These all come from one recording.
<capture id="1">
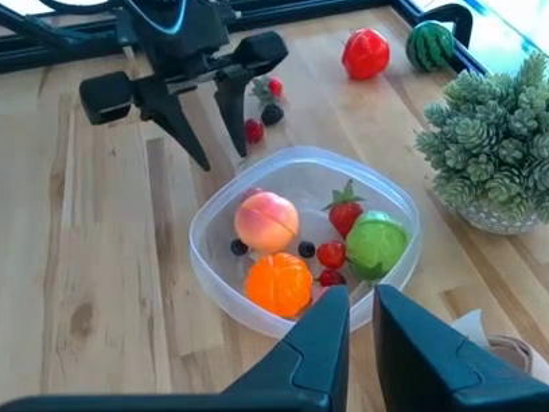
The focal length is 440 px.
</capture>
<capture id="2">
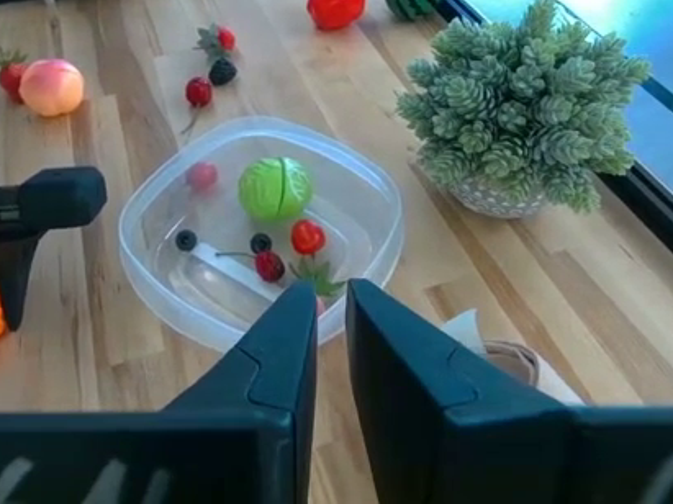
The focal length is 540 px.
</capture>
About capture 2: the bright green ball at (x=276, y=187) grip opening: 0.055 metres.
